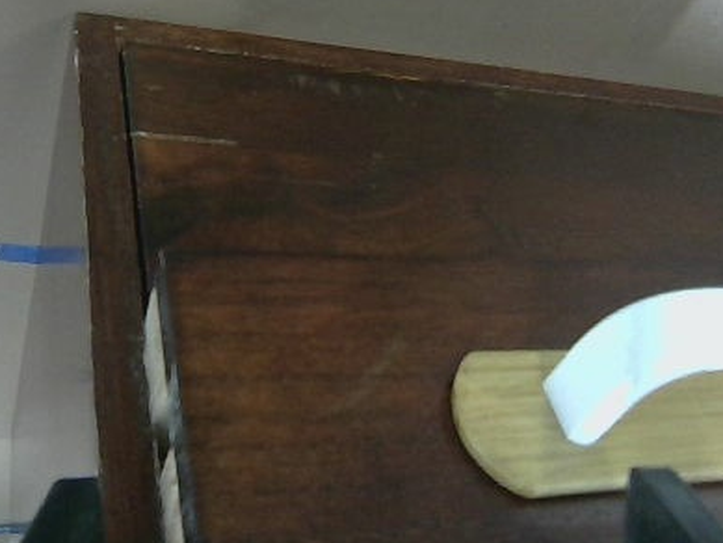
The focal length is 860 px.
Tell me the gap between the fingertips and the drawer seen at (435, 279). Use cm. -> 6.2
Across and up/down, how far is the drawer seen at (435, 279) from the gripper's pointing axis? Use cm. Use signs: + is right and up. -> (2.2, 3.1)
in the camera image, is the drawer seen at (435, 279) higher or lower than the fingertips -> higher
